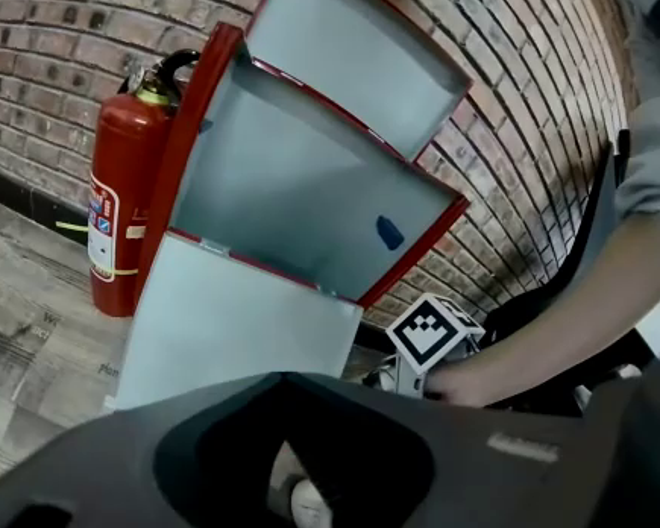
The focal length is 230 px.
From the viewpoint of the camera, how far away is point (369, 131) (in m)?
0.36

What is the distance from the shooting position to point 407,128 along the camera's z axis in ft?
1.31

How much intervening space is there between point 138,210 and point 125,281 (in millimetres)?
162

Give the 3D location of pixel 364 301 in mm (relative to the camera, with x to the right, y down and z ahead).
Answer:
(56, 58, 365)

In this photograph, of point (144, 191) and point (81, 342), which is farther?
point (81, 342)

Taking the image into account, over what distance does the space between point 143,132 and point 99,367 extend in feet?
1.37

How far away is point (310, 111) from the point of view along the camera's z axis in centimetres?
32.9

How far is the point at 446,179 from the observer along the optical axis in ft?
1.59

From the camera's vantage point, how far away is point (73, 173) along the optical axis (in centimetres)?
27.8

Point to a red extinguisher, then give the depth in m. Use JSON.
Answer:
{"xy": [120, 220], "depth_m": 0.232}

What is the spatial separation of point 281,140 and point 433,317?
340mm

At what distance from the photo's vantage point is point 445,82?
35.5 centimetres

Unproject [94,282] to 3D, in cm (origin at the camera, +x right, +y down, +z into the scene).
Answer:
(-43.6, 3.8, 28.8)

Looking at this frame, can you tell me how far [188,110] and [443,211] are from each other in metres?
0.31

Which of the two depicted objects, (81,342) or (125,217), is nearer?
(125,217)

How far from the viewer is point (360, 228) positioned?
465 mm

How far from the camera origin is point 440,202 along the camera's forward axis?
0.31 m
